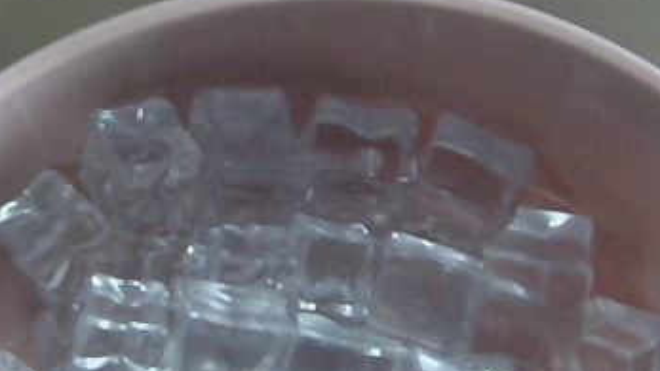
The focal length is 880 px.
1. Could you tell me the width of the ice at pixel column 48, row 225? Reply in plain English.
2.1 centimeters or so.
